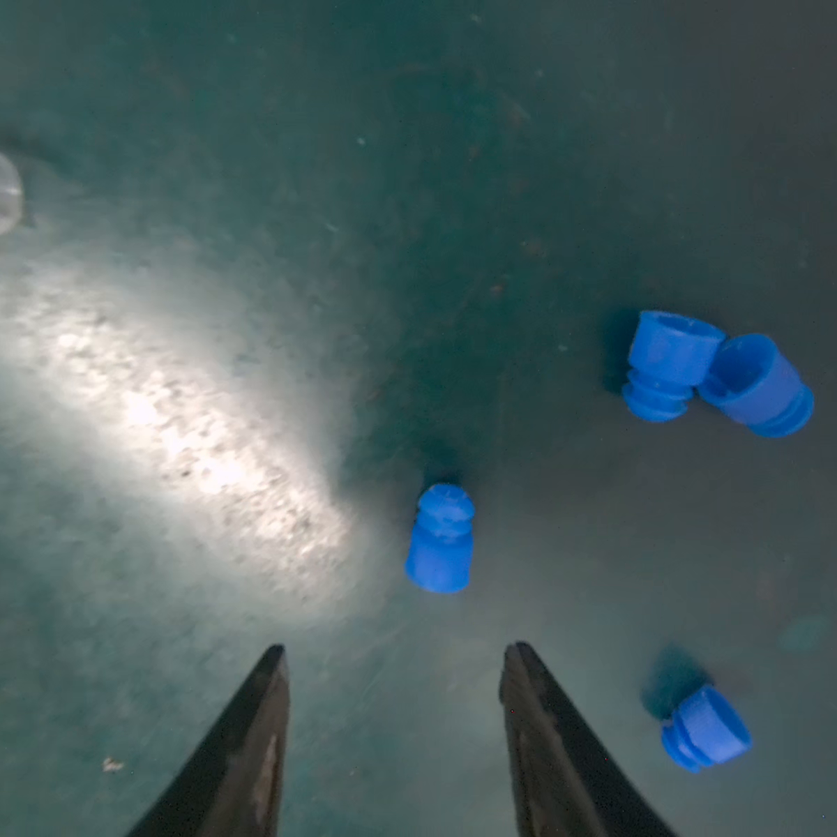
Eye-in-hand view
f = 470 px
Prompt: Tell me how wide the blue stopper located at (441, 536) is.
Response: About 1.5 centimetres

